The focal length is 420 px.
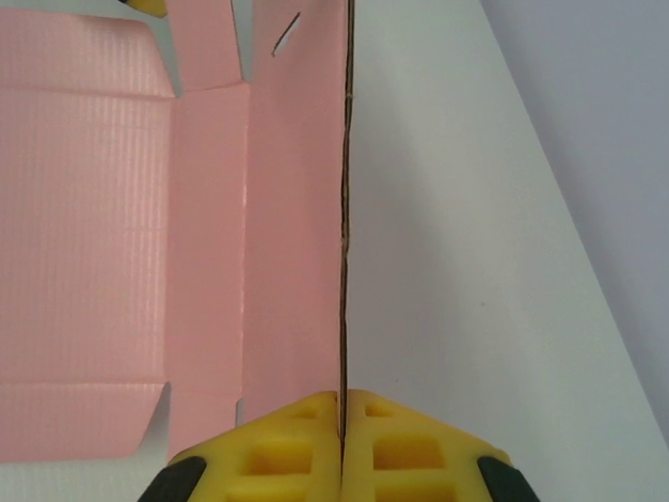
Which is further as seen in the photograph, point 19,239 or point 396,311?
point 396,311

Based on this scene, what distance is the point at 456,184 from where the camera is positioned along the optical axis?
0.391 meters

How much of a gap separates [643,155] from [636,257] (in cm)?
10.5

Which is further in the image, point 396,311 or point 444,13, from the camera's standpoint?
point 444,13

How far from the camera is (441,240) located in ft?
1.179

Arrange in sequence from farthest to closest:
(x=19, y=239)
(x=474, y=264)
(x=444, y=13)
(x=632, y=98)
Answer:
(x=444, y=13), (x=632, y=98), (x=474, y=264), (x=19, y=239)

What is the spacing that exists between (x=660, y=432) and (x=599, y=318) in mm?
122

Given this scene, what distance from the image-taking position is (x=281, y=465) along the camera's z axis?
0.072 m

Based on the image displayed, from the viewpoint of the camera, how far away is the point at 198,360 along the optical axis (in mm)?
181

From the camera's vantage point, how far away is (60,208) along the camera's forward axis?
177 millimetres

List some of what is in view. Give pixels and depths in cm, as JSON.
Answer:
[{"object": "sheet", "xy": [78, 241], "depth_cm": 17.7}]

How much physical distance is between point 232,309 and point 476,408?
0.226 metres

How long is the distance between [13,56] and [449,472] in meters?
0.228

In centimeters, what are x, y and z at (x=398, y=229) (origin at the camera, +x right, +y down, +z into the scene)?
(5.3, -1.8, 34.5)

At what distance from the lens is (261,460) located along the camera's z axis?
71mm

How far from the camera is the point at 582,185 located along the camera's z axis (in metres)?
0.469

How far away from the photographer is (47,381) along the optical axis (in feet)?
0.564

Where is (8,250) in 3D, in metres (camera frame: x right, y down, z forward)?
(-0.134, 0.000, 0.171)
